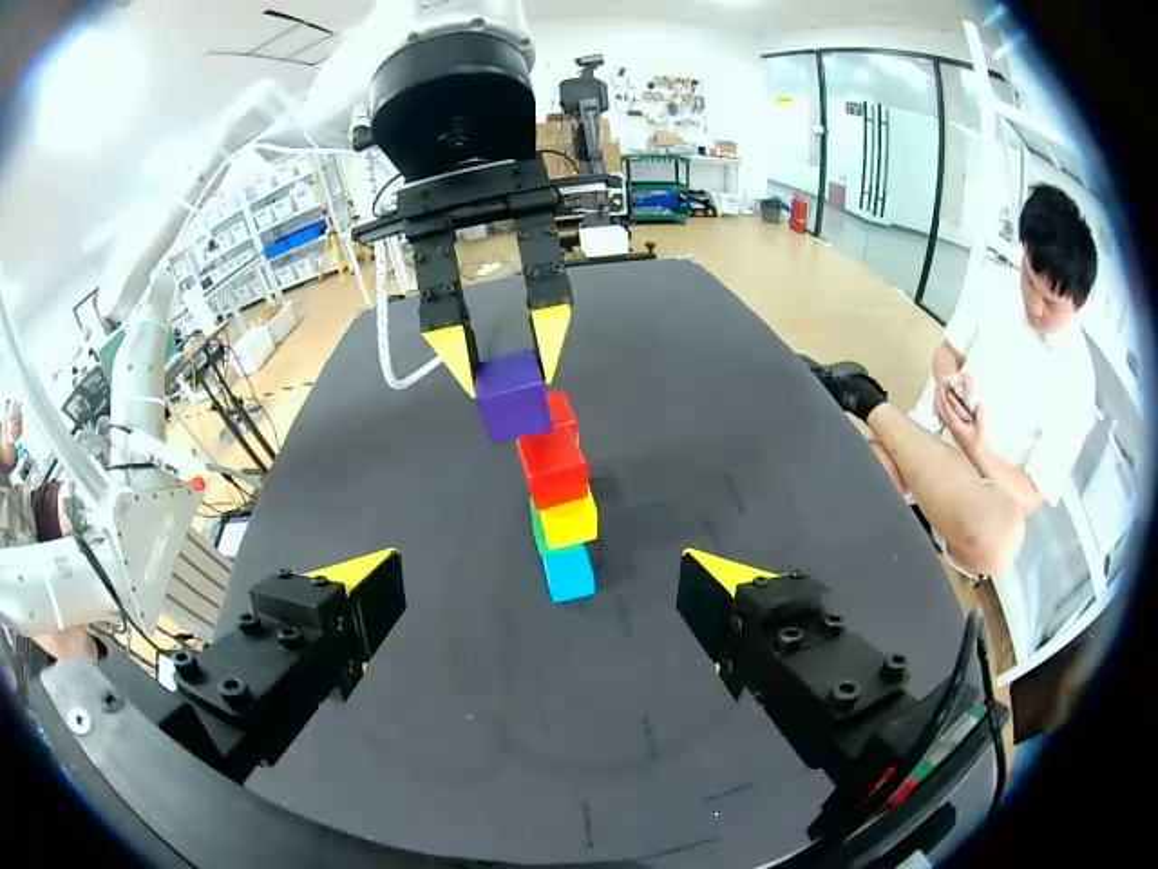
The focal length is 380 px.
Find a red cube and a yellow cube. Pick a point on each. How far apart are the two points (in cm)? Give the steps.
Red cube: at (552, 460), depth: about 19.2 cm
Yellow cube: at (569, 524), depth: about 20.3 cm
Difference across the image: about 3.7 cm
Depth difference = 20.3 - 19.2 = 1.1 cm
Total distance = sqrt(difference across the image^2 + depth difference^2) = sqrt(3.7^2 + 1.1^2) = 3.9 cm
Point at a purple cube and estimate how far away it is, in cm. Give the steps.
Position in the image: (509, 384)
Edge pixels: (502, 358), (521, 435)
Span in the image = sqrt((521 - 502)^2 + (435 - 358)^2) = 79 px
Physical span: about 3.9 cm
Distance from the camera = focal length * physical span / span in the image = 380 * 3.9 / 79 = 18.8 cm
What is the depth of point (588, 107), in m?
1.82
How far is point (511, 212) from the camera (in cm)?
17.6
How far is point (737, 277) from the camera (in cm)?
247.9
